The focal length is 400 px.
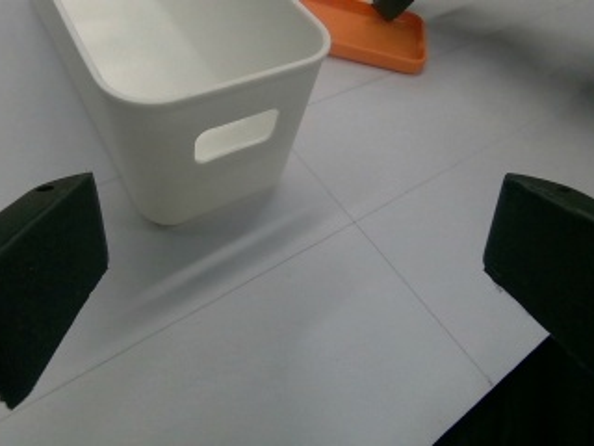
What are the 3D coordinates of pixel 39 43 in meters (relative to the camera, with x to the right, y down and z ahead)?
(-0.183, -0.128, 0.272)

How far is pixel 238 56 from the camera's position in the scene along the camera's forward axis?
0.798ft

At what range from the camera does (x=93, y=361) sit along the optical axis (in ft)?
0.563

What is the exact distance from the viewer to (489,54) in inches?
14.34

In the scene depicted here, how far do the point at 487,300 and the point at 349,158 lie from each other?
11.6 cm

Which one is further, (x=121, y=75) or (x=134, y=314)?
(x=121, y=75)

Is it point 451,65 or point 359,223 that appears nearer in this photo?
point 359,223

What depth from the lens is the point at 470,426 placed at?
191 millimetres

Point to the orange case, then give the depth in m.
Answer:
(374, 43), 0.340 m

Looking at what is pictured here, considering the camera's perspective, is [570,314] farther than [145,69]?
No

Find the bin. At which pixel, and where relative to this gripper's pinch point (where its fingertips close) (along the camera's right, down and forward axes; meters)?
[182, 175], offset (-0.048, -0.017, 0.069)

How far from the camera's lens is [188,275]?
20.2 centimetres

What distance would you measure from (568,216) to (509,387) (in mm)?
166

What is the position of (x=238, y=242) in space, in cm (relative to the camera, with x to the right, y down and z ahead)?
(-3.2, 1.1, 21.8)

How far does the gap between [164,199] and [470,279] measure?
6.80 inches

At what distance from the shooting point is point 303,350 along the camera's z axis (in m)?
0.194

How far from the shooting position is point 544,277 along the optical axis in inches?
3.07

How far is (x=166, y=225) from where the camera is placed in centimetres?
21.5

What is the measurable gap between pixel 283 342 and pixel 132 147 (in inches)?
4.40
